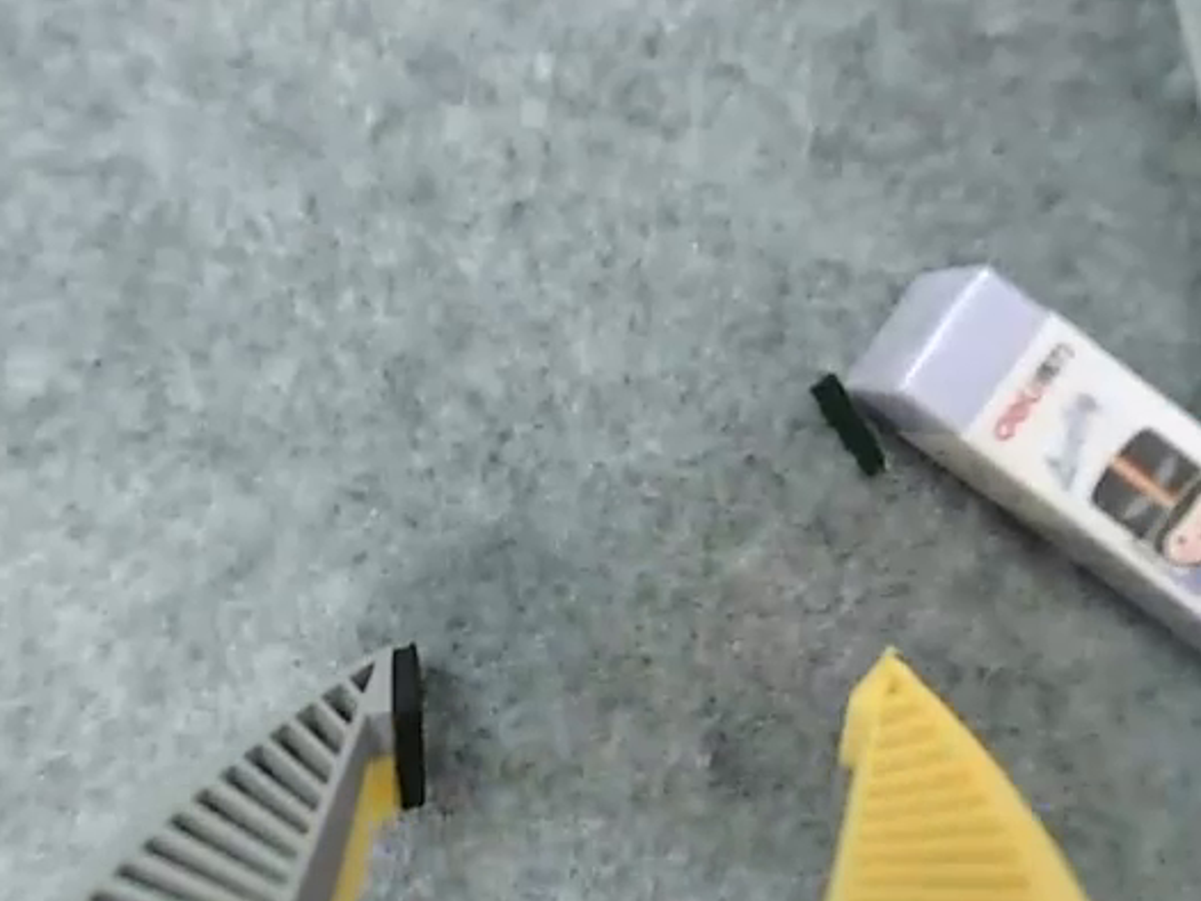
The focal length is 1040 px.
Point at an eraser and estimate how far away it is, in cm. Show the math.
Pixel: (1055, 469)
Edges: (1025, 522), (1131, 373)
Size in the image = √((1131 - 1025)² + (522 - 373)²) = 183 px
True size ≈ 1.8 cm
Distance = focal length × true size / size in the image = 1040 × 1.8 / 183 = 10.2 cm
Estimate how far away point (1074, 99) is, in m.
0.115
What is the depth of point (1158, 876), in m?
0.131
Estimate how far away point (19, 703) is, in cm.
12.3
